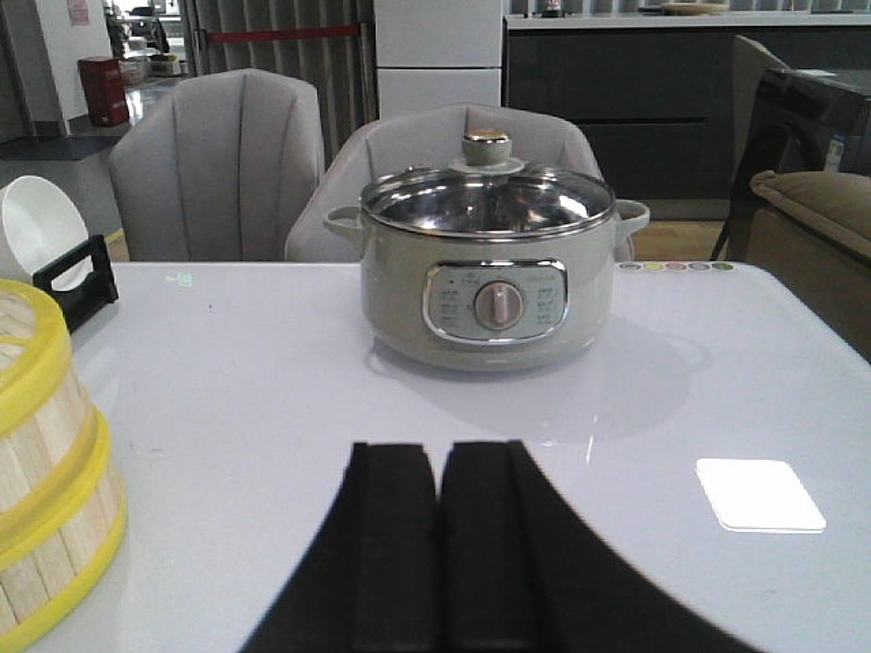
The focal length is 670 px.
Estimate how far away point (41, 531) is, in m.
0.358
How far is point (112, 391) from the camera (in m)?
0.596
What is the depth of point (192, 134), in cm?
148.3
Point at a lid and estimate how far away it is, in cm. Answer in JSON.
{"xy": [581, 207], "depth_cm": 59.0}
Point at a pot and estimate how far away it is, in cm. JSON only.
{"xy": [487, 265], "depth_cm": 53.5}
